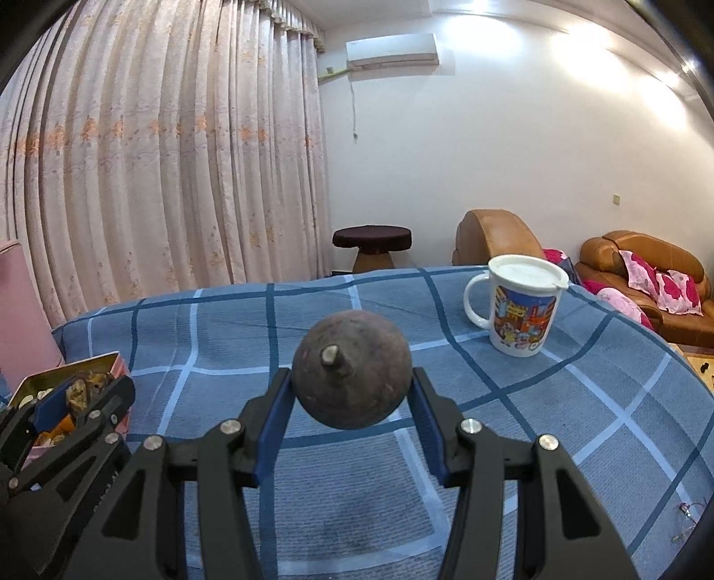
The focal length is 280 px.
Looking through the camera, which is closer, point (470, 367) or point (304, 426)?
point (304, 426)

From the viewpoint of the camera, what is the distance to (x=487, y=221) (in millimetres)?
1181

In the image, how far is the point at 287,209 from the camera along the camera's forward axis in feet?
6.391

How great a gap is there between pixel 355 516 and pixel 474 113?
261.8cm

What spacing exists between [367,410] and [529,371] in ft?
0.798

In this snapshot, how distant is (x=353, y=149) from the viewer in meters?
2.217

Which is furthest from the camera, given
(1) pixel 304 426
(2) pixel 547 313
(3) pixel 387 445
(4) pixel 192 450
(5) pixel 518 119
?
(5) pixel 518 119

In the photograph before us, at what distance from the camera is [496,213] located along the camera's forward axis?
4.037 feet

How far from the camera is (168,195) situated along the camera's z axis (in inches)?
39.00

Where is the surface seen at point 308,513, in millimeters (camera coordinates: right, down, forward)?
(-25, 131, 135)

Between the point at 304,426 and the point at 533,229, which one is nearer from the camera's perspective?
the point at 304,426

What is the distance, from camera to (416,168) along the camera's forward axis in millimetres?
2135

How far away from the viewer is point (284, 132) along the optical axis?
1706 mm

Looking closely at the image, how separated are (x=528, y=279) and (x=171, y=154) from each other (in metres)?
1.402

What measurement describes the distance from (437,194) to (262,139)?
1.519m

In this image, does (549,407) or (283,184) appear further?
(283,184)

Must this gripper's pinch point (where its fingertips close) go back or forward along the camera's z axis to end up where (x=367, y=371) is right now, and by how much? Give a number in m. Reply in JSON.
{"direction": "back", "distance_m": 0.038}

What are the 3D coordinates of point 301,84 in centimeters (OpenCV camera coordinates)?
(-38.8, -182.8, 168.9)

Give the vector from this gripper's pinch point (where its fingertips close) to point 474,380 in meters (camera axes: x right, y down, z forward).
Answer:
(0.124, 0.038, 0.116)

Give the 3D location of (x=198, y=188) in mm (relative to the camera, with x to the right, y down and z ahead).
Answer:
(-730, -574, 1102)

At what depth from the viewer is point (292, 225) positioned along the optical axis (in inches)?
79.18

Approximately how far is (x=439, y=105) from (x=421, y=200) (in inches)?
36.00

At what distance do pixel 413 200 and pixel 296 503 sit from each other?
2459mm

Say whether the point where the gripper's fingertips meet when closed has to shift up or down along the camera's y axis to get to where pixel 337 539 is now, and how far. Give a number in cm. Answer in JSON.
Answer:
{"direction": "down", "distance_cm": 10.2}

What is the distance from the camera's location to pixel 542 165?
1718 mm

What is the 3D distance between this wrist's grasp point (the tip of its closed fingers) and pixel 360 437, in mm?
95

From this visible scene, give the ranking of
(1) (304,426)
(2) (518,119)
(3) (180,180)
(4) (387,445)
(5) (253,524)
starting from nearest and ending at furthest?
(5) (253,524) < (4) (387,445) < (1) (304,426) < (3) (180,180) < (2) (518,119)
